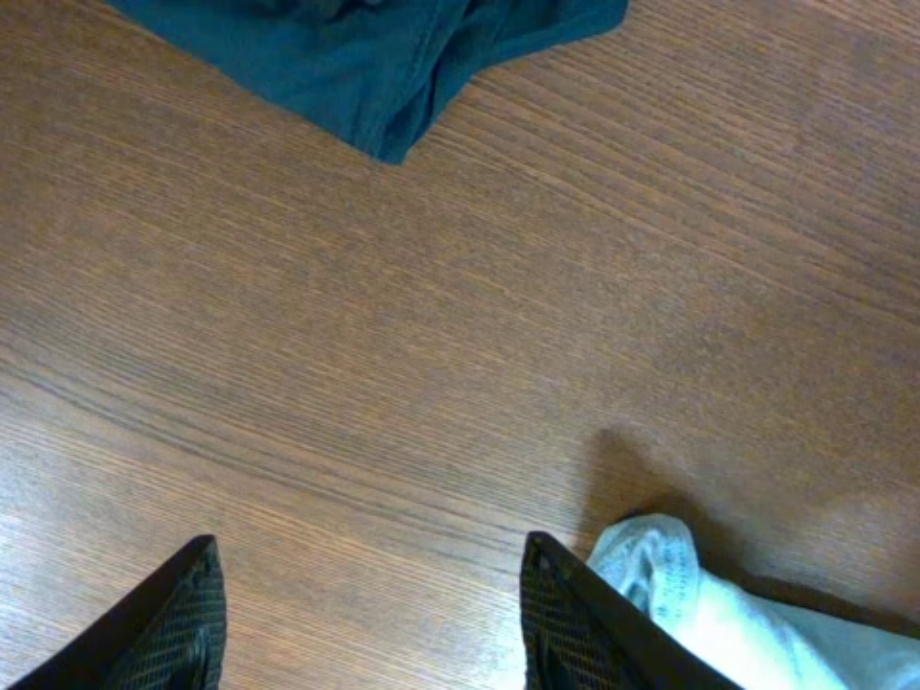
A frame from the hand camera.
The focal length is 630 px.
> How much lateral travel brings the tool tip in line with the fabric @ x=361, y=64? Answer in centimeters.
0.6 to the left
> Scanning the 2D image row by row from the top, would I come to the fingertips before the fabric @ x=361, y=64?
no
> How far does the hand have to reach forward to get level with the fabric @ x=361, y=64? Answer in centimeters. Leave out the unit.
16.5
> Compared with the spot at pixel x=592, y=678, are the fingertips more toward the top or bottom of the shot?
top
